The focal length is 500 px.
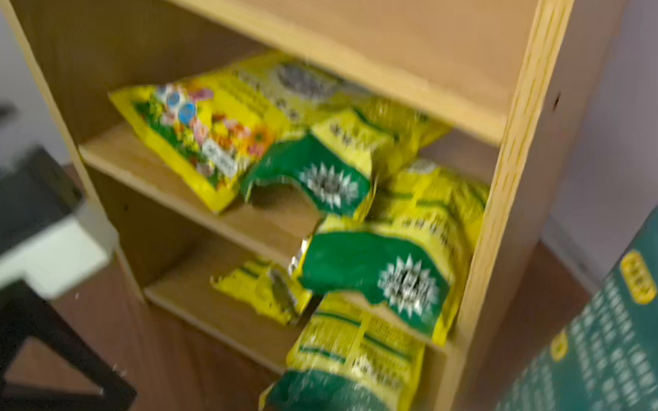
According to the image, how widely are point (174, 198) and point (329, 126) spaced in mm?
119

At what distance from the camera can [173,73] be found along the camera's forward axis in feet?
1.516

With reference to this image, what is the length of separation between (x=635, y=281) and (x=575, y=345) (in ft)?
0.137

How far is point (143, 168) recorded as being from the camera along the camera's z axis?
398mm

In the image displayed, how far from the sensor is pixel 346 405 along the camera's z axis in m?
0.416

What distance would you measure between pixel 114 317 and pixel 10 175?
1.158 ft

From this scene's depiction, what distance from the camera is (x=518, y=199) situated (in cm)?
22.3

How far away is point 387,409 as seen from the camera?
0.398m

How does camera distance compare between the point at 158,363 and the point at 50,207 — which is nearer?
the point at 50,207

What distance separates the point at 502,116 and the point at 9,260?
196mm

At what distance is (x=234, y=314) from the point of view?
0.516 metres

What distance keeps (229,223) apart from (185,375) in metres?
0.188

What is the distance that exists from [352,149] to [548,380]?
0.189 meters

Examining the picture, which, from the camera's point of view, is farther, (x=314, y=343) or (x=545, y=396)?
(x=314, y=343)

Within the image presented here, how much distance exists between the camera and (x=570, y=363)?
0.214m

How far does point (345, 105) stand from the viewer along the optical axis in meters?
0.375

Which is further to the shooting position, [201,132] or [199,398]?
[199,398]

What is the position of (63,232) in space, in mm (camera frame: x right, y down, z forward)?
(-99, 11, 222)

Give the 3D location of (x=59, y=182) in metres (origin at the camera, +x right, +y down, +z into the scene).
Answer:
(-0.103, -0.007, 0.229)

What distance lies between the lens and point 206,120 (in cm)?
39.4

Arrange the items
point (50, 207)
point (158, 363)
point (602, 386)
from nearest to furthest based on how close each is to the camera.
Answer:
point (602, 386) → point (50, 207) → point (158, 363)

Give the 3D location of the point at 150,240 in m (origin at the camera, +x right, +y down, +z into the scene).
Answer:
(-0.161, 0.034, 0.520)

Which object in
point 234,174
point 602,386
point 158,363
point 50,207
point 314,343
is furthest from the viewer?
point 158,363
